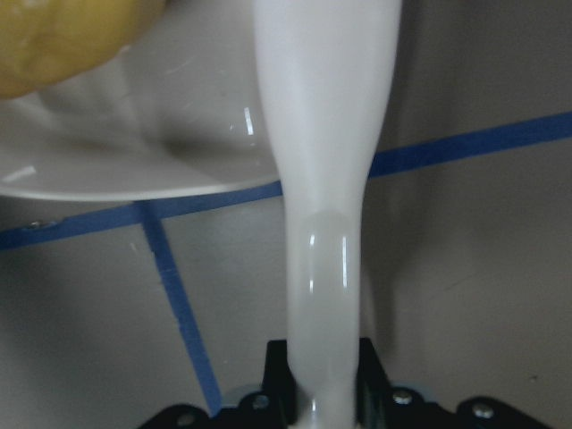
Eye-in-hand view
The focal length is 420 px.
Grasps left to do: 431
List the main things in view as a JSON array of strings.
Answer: ["long glossy white object", "white dish", "rounded yellow object", "blue lines", "grey surface", "black gripper"]
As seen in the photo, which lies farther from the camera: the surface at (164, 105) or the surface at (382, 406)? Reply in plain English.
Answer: That would be the surface at (164, 105).
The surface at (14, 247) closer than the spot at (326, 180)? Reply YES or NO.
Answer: NO.
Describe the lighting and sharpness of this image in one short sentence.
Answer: The image is dim and somewhat soft, with a few small bright reflections.
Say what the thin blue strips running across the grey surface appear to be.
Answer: Blue tape lines
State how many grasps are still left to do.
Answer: 431 grasps
